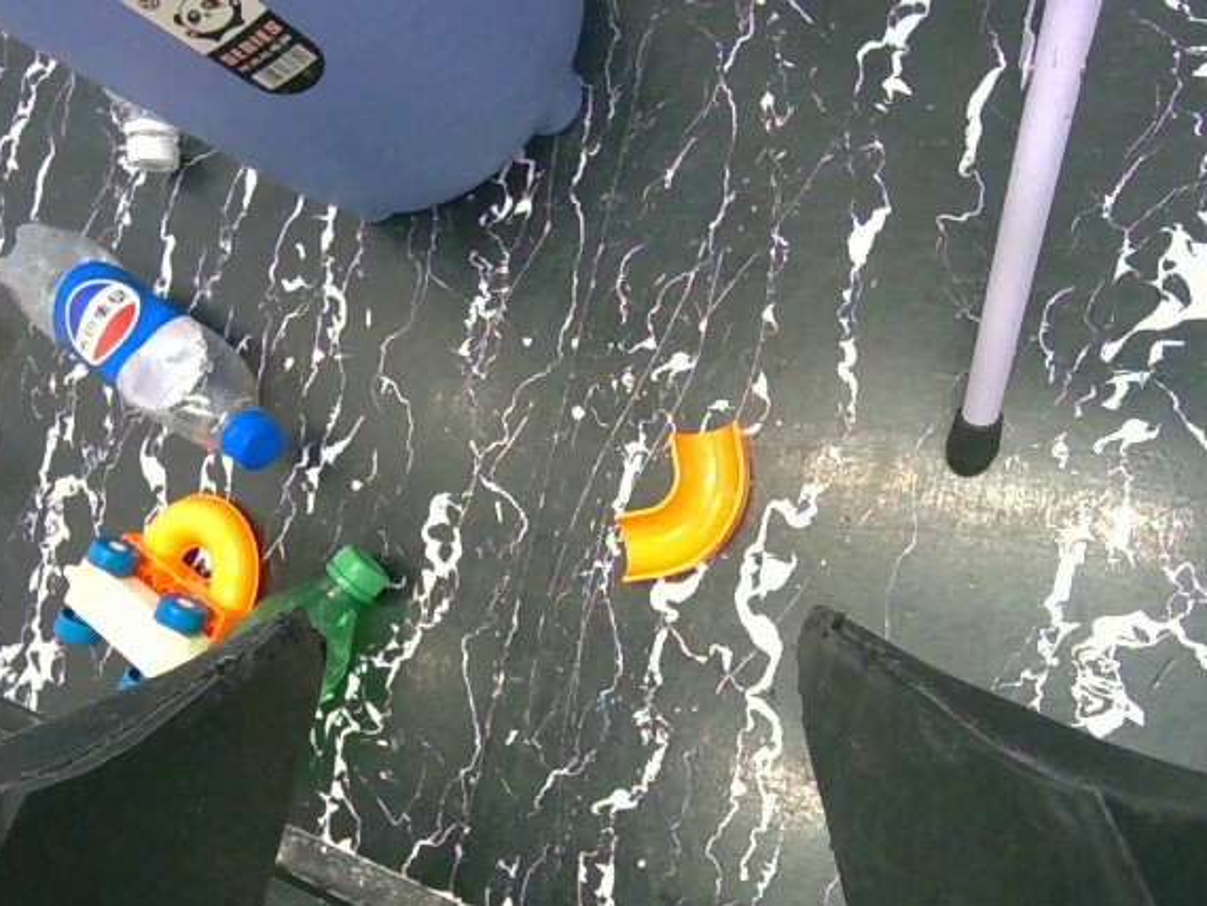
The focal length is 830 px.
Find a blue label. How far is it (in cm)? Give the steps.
Pixel: (109, 312)
Endpoints: (73, 352), (137, 279)
Apparent size = √((137 − 73)² + (352 − 279)²) = 97 px
True size ≈ 5.7 cm
Distance = focal length × true size / apparent size = 830 × 5.7 / 97 = 48.8 cm
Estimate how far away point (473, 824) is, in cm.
42.2
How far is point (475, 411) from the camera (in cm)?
44.0
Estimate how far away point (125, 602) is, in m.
0.466
